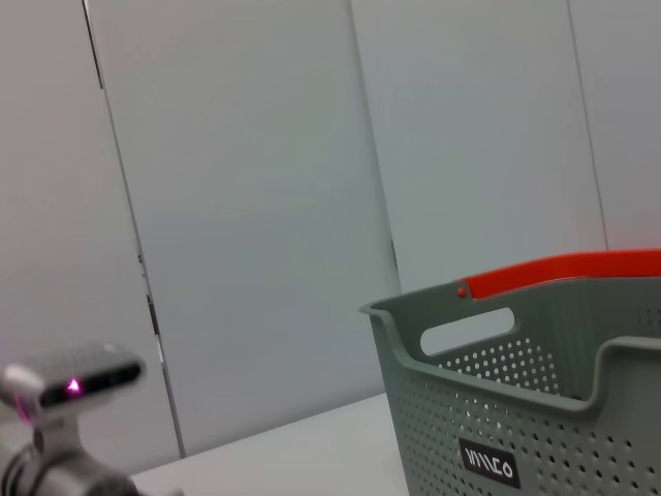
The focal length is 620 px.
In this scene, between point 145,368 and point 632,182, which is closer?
point 632,182

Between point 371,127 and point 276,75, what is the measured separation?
0.163 m

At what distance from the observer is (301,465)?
0.745 meters

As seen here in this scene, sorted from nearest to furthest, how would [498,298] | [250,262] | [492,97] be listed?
[498,298], [492,97], [250,262]

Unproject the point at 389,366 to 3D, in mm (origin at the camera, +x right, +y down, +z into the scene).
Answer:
(43, 95, 510)

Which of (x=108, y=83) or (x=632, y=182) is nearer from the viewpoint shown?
(x=632, y=182)

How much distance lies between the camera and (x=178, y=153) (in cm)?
87.2

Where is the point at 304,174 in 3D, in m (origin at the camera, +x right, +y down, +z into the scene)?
(-0.049, -0.113, 0.929)

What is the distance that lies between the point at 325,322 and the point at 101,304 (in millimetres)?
316

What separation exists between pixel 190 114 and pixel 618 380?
717 millimetres

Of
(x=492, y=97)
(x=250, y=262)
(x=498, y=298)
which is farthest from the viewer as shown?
(x=250, y=262)

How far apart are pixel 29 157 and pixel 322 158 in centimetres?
39.5

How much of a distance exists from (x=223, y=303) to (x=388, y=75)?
0.409 metres

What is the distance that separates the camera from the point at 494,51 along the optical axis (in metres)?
0.754

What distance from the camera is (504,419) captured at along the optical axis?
375 millimetres

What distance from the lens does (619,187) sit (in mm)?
643

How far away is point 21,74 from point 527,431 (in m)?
0.757

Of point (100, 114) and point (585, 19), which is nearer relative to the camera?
point (585, 19)

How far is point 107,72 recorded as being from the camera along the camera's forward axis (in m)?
0.843

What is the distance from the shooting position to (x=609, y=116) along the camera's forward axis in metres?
0.639

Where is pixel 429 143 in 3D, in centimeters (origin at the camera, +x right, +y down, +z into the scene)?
(12.9, -15.0, 87.6)

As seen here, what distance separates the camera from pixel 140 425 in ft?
2.815

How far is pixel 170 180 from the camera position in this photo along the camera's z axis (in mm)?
869
